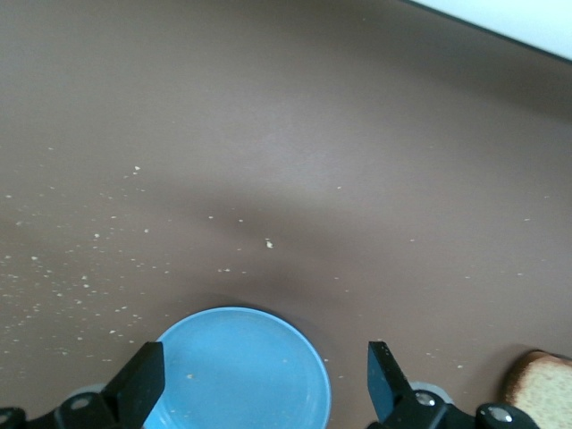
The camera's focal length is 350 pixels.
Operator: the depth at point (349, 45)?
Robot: about 0.342 metres
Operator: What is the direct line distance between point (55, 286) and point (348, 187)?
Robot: about 0.325 metres
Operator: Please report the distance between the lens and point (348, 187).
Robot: about 0.357 metres
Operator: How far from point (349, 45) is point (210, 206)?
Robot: about 0.214 metres
